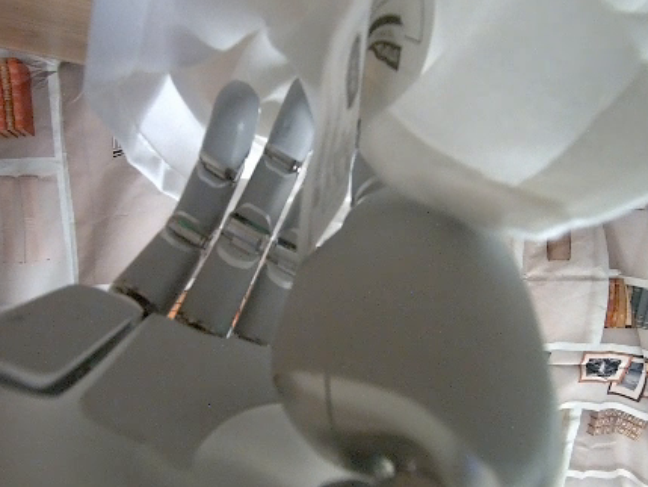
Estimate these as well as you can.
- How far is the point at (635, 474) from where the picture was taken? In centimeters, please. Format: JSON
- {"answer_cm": 92}
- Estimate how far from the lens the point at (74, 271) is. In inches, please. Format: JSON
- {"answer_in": 21}
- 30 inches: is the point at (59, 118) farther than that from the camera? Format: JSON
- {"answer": false}
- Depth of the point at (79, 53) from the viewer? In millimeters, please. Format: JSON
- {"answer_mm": 444}
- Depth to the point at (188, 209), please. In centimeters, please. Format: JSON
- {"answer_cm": 10}
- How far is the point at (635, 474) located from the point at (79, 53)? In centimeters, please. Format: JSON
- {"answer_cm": 146}
